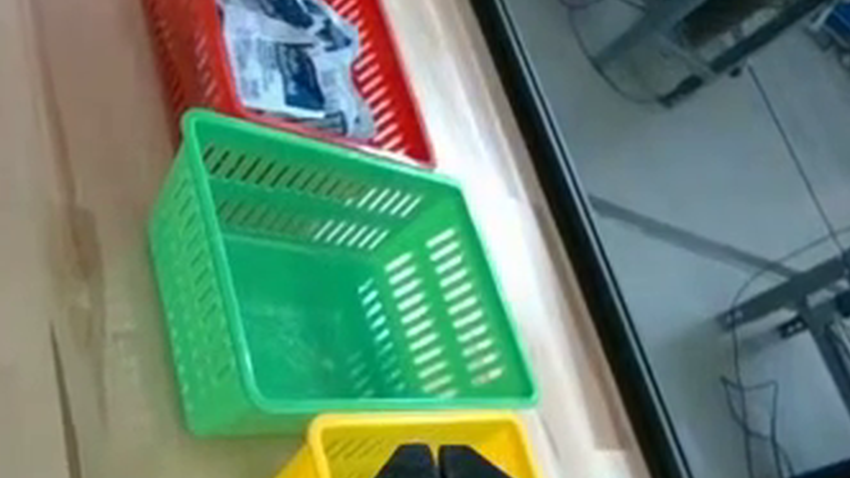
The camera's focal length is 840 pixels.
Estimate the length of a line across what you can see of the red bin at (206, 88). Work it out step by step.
True size ≈ 11.4 cm
Edges: (152, 29), (390, 29)
Size in the image = 390 − 152 = 238 px
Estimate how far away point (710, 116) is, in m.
3.969
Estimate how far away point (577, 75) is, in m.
3.166
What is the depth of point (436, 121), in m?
0.521
